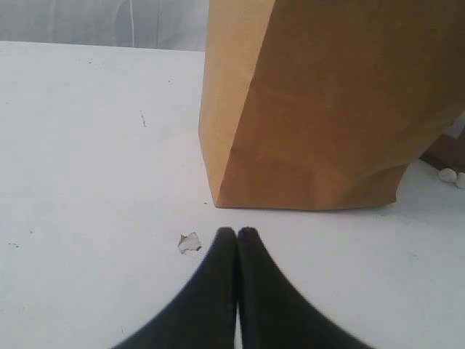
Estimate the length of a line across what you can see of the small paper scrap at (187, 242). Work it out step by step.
True size ≈ 2.1 cm
Opposite edges: (178, 245), (200, 240)
Apparent size = √((200 - 178)² + (245 - 240)²) = 23 px
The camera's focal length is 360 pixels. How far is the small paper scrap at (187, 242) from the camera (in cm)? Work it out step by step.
Depth = focal length · true size / apparent size = 360 · 2.1 / 23 = 32.9 cm
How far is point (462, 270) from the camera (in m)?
0.361
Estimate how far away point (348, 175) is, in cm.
36.7
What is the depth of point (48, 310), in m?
0.260
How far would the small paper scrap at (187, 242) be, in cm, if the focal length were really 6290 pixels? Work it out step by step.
Depth = focal length · true size / apparent size = 6290 · 2.1 / 23 = 574.3 cm
